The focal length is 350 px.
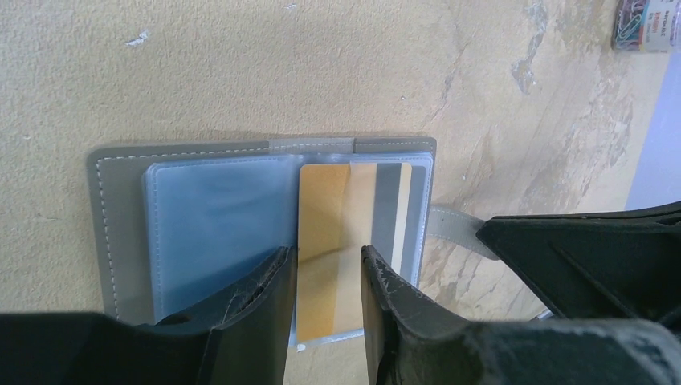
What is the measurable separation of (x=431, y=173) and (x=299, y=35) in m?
0.105

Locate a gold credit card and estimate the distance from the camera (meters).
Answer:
(325, 200), 0.148 meters

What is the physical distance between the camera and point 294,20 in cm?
13.2

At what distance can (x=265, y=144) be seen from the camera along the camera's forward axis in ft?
0.451

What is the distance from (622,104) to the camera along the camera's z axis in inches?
14.74

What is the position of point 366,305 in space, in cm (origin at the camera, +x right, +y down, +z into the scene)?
(0.7, 3.8, 11.8)

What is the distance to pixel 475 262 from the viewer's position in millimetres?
267

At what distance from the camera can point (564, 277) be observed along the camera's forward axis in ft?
0.551

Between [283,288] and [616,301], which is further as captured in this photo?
[616,301]

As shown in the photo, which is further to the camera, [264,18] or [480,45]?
[480,45]

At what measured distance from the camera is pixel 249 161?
5.12 inches

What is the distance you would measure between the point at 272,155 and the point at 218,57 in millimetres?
40

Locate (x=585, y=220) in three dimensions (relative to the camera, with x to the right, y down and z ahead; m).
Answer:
(0.114, 0.012, 0.163)

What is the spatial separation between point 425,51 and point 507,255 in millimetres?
116

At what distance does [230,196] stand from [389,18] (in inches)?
4.22

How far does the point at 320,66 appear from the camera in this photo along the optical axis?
0.470 ft

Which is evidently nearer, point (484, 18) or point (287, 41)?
point (287, 41)

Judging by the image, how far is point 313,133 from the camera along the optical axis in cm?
15.0
